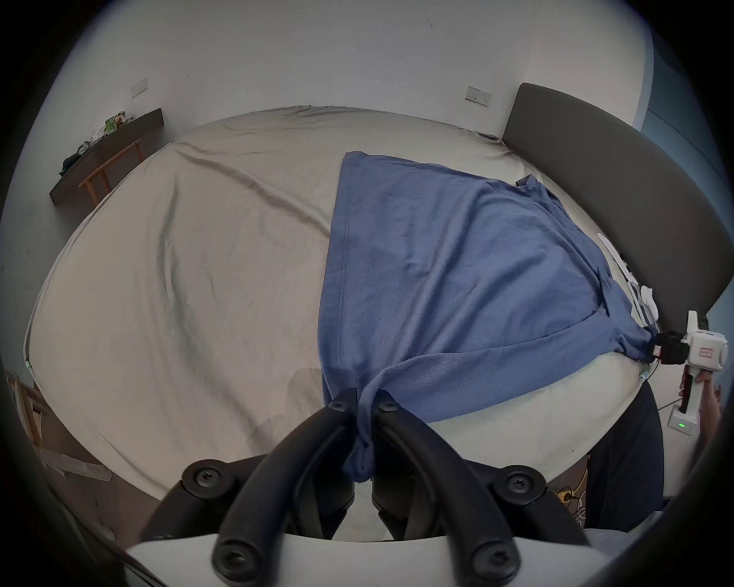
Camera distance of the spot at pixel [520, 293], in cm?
About 22.3 centimeters
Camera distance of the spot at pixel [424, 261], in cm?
About 23.1 centimeters
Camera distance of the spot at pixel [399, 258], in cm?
About 22.9 centimeters
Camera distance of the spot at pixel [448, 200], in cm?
About 32.3 centimeters
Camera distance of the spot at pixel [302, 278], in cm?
About 20.5 centimeters
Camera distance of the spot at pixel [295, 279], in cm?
About 20.4 centimeters
